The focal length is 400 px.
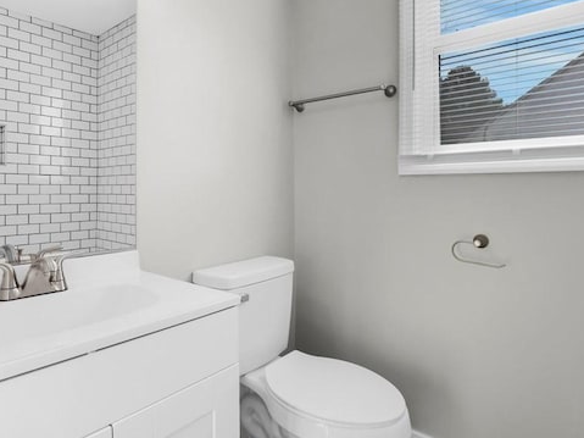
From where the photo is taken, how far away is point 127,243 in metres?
1.33

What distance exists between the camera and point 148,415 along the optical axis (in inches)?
34.7

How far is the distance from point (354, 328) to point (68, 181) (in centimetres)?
133

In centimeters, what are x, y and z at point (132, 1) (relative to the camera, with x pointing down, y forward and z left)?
(-72, 127, 53)

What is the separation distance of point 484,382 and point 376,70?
51.2 inches

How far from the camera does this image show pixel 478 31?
1486mm

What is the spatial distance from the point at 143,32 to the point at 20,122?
51 cm

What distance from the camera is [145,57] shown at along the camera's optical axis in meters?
1.33

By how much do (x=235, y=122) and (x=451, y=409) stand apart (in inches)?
56.5

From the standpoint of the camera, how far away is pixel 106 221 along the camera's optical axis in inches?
50.5

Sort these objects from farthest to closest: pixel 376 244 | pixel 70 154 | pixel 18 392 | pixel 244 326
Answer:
pixel 376 244 → pixel 244 326 → pixel 70 154 → pixel 18 392

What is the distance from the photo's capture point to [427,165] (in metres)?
1.59

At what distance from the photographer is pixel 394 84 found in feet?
5.47

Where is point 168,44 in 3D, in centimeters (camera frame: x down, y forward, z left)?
(-63, 140, 44)

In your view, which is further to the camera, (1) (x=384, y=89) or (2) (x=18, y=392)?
(1) (x=384, y=89)

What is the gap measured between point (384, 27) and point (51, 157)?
4.52 feet

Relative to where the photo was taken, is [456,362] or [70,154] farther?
[456,362]

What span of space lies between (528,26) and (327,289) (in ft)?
4.35

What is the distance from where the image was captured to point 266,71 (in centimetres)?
184

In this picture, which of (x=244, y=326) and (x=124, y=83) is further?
(x=244, y=326)

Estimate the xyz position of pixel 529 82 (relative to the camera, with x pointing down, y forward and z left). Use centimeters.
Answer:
(-48, 141, -83)

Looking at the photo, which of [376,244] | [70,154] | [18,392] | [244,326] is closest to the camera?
[18,392]

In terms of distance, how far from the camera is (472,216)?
153 cm
